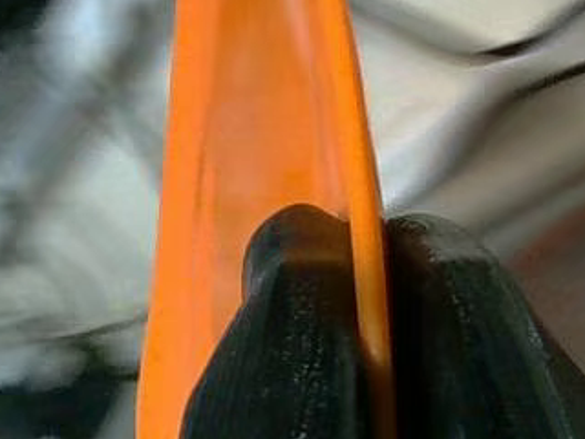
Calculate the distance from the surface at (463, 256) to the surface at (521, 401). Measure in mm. Roughly 17 mm.
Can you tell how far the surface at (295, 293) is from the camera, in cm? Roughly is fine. Roughly 7 cm.
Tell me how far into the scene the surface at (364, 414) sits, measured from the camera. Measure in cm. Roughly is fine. Roughly 6 cm.
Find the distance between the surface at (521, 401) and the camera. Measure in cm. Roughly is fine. Roughly 6 cm.
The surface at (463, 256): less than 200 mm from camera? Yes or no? Yes.
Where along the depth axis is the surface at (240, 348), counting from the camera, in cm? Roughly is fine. Roughly 7 cm.
